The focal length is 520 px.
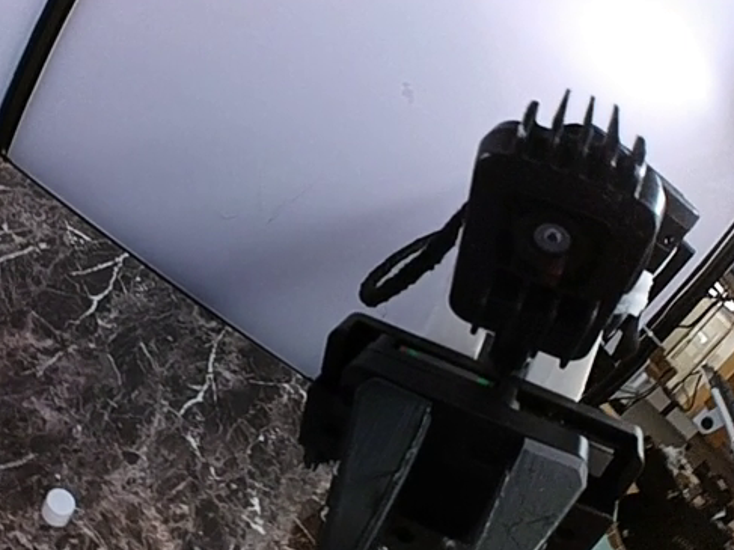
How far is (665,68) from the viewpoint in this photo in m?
0.597

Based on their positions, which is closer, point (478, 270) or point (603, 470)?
point (478, 270)

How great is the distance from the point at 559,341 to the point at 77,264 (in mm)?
612

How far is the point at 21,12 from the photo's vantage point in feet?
1.806

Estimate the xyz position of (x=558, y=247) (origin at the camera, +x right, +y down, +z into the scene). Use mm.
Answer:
(37, -5, 94)

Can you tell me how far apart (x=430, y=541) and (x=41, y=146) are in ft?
2.692

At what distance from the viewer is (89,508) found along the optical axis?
35.0cm

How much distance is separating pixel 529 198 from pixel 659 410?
855 mm

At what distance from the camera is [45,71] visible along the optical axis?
2.141 ft

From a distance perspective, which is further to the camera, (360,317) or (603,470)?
(360,317)

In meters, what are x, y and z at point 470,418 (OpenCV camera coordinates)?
(0.027, 0.036, 0.128)

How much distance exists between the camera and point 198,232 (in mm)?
727

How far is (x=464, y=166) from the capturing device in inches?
26.30

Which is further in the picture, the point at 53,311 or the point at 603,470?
the point at 53,311

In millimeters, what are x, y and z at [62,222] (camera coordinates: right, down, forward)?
(-408, -75, 612)

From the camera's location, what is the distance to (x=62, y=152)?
69.7 cm

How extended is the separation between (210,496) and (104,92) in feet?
1.900

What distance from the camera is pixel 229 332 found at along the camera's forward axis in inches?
26.85

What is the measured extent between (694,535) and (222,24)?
397.4 centimetres

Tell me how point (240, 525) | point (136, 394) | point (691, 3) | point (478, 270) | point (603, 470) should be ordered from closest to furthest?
point (478, 270) → point (603, 470) → point (240, 525) → point (136, 394) → point (691, 3)

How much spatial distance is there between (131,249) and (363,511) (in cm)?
73.7

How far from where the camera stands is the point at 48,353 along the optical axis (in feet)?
1.452

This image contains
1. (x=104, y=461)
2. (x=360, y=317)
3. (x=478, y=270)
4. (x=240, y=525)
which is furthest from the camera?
(x=240, y=525)
